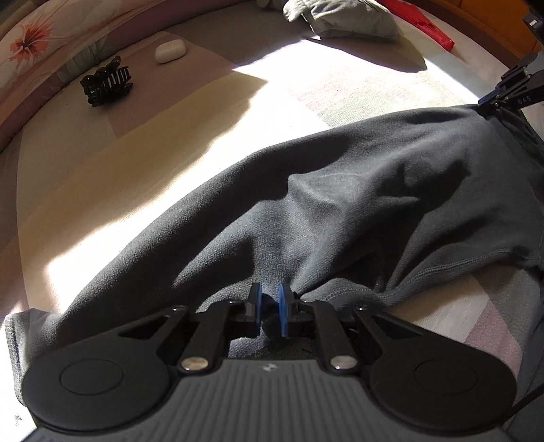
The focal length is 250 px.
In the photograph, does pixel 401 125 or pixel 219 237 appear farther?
pixel 401 125

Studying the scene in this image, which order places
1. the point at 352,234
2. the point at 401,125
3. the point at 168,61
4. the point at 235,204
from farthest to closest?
1. the point at 168,61
2. the point at 401,125
3. the point at 235,204
4. the point at 352,234

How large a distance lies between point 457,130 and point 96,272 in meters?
0.398

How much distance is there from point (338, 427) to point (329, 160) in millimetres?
196

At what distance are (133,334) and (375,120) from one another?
0.820 ft

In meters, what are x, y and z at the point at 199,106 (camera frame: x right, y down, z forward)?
(-0.075, -0.131, 0.241)

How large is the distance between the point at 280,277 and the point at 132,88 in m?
0.316

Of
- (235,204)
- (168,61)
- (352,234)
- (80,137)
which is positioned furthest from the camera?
(168,61)

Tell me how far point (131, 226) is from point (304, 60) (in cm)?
28.0

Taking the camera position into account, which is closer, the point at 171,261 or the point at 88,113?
the point at 171,261

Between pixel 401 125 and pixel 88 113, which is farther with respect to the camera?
pixel 88 113

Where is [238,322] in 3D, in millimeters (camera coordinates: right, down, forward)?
(-12, 36, 94)

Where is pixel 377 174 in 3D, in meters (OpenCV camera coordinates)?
(0.082, -0.042, 0.177)

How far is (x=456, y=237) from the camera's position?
172 mm

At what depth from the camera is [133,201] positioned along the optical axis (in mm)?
198

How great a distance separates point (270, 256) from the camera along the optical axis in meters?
0.172

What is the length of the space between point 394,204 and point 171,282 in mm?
169

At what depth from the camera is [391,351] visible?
5.9 centimetres

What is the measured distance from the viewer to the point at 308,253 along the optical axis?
0.170 meters

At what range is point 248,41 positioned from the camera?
30.0 cm

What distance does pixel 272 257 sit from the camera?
0.172 meters

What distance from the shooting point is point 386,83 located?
252mm

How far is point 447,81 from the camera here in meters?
0.269
